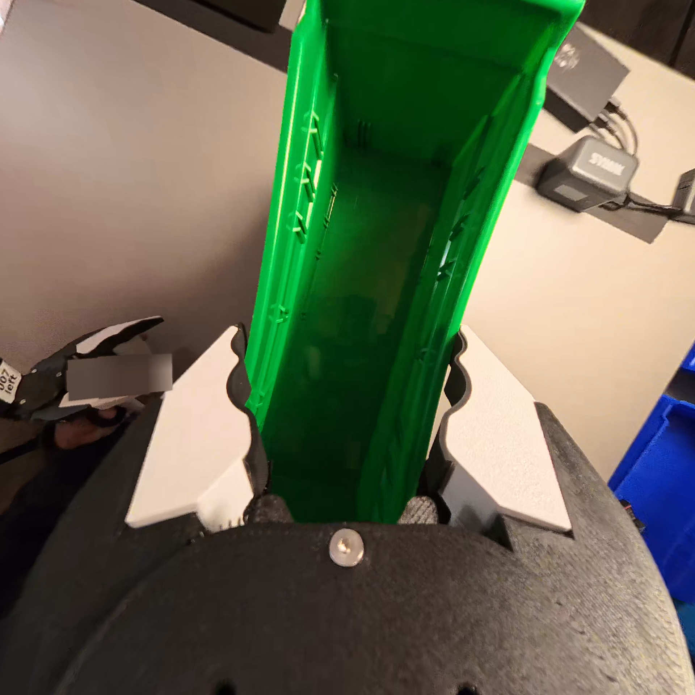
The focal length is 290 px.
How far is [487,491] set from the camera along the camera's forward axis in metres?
0.063

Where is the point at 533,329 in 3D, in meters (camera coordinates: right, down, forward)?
(0.264, -0.025, 0.415)

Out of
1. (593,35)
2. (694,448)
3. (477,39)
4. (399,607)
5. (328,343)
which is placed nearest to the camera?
(399,607)

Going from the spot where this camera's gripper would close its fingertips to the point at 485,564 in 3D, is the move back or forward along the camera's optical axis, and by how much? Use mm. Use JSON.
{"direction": "back", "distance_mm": 104}

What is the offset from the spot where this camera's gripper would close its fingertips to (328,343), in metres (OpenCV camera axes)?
(-0.013, 0.012, 0.069)

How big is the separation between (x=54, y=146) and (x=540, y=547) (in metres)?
0.624

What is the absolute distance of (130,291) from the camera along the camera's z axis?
1.366 feet

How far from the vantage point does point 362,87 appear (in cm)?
16.2

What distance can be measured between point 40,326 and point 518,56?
60.9 centimetres

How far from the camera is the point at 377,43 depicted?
13.7 cm

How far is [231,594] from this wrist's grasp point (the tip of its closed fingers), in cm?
12.1

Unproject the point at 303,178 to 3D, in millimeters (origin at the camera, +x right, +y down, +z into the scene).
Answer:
(-21, -83, 144)

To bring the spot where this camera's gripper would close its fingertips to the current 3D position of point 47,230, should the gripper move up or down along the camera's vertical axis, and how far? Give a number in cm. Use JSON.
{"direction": "up", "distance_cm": 14.8}

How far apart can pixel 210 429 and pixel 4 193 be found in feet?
1.931

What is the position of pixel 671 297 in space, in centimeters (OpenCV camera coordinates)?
(45.0, -6.9, 40.5)

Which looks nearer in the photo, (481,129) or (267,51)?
(481,129)

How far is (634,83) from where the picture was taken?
1.208ft

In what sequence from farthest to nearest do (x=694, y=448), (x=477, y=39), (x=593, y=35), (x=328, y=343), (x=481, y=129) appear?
(x=694, y=448), (x=593, y=35), (x=328, y=343), (x=481, y=129), (x=477, y=39)

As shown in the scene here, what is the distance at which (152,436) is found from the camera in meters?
0.074

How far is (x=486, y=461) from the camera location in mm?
70

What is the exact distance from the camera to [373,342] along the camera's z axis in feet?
0.719

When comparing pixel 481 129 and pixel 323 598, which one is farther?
pixel 481 129

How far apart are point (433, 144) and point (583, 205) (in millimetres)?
310

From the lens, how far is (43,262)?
1.352 feet

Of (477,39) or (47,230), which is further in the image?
(47,230)

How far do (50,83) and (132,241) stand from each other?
0.703ft

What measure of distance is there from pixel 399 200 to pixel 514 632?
0.221 metres
